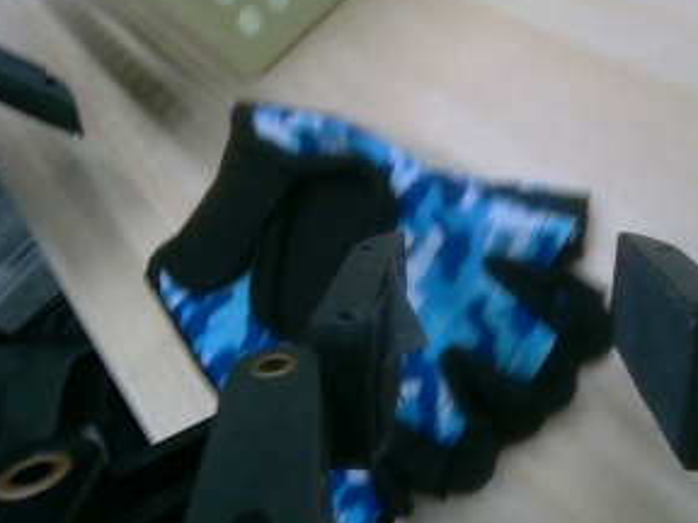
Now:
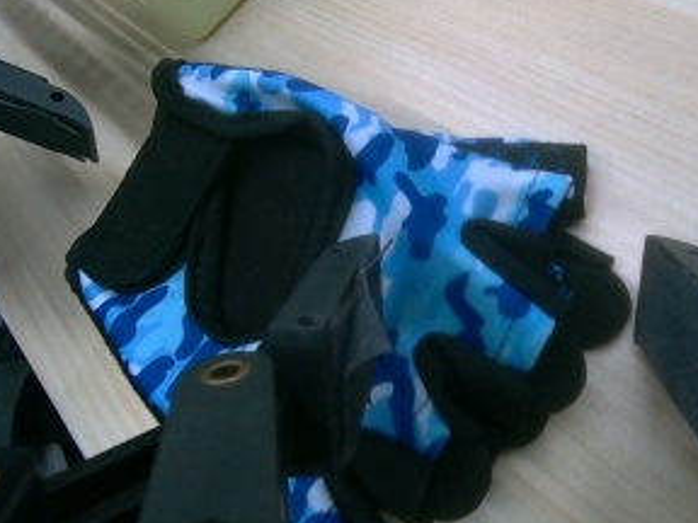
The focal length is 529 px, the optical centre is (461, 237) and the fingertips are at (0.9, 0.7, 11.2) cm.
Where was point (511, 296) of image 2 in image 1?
[520, 317]
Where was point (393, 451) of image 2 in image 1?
[418, 440]
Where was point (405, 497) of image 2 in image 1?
[428, 472]
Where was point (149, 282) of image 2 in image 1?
[218, 286]
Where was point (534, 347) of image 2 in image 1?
[537, 360]
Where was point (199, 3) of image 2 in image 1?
[261, 43]
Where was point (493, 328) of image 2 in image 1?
[504, 343]
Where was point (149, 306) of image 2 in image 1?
[218, 306]
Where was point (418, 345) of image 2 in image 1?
[442, 354]
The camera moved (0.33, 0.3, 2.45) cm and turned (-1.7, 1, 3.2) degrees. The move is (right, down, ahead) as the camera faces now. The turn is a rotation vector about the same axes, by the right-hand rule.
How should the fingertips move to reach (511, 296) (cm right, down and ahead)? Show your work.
In image 1: (520, 317)
Lens distortion: small
Corrected for the turn = (520, 317) rotated by (1.7, -1, -3.2) degrees = (514, 298)
Parallax in x = 514 - 511 = 3 px, too small to triangulate
Estimated depth ≈ 10.8 cm
Right of the camera = (x - centre x) × depth / focal length = (511 - 461) × 10.8 / 529 = 1.0 cm
Down from the camera = (y - centre y) × depth / focal length = (296 - 237) × 10.8 / 529 = 1.2 cm
Offset = (right, down, depth) - fingertips = (1.0, 1.2, 10.8) - (0.9, 0.7, 11.2) = (0.1, 0.5, -0.4) cm
If I closed now, would that point be between the fingertips? yes
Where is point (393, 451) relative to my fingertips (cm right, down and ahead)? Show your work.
In image 1: (418, 440)
Lens distortion: small
Corrected for the turn = (418, 440) rotated by (1.7, -1, -3.2) degrees = (420, 425)
Parallax in x = 420 - 393 = 27 px
Pixels from centre = 420 - 461 = -41 px
Depth = (focal length × move right - pixels from centre × move ahead) / parallax = (529 × 0.33 - (-41) × 2.45) / 27 = (174.57 - (-100.45)) / 27 = 275.02 / 27 = 10.2 cm
Right of the camera = (x - centre x) × depth / focal length = (393 - 461) × 10.2 / 529 = -1.3 cm
Down from the camera = (y - centre y) × depth / focal length = (451 - 237) × 10.2 / 529 = 4.1 cm
Offset = (right, down, depth) - fingertips = (-1.3, 4.1, 10.2) - (0.9, 0.7, 11.2) = (-2.2, 3.4, -1.0) cm
If I closed now, would that point be between the fingertips? no
